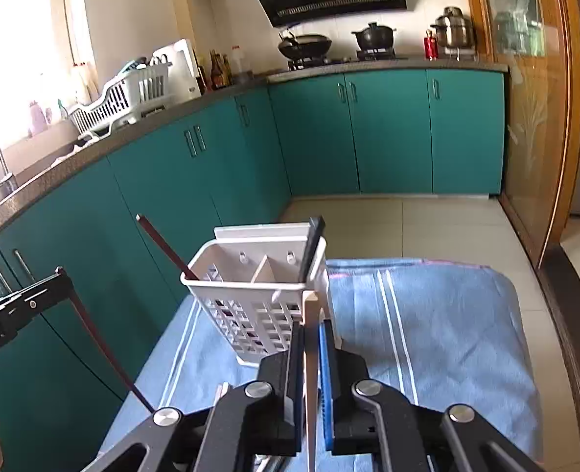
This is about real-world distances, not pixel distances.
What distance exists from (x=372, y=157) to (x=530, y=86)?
93.6 centimetres

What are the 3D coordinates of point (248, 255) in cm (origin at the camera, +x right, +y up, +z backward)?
(-4.7, -2.1, -34.2)

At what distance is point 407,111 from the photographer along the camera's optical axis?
4.501 feet

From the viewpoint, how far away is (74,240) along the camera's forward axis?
1.899ft

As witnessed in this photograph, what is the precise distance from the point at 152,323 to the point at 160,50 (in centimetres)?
96.7

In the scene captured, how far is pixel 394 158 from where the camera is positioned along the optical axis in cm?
153.9

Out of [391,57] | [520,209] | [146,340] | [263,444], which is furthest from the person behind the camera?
[391,57]

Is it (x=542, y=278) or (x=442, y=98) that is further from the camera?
(x=442, y=98)

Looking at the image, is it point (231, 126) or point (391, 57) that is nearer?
point (231, 126)

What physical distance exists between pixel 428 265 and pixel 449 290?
0.06 meters

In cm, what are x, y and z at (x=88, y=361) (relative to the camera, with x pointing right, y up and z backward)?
(-50.9, -29.7, -57.8)

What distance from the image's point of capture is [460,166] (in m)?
1.44

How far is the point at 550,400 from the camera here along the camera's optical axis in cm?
53.2

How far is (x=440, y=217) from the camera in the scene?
142.5 cm

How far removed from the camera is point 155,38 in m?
1.34

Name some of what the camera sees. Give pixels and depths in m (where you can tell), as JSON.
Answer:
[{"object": "cloth", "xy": [454, 328], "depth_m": 0.332}, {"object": "white chopstick", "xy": [311, 402]}]

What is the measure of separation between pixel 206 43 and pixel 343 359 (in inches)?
84.74

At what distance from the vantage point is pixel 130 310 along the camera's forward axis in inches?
28.90
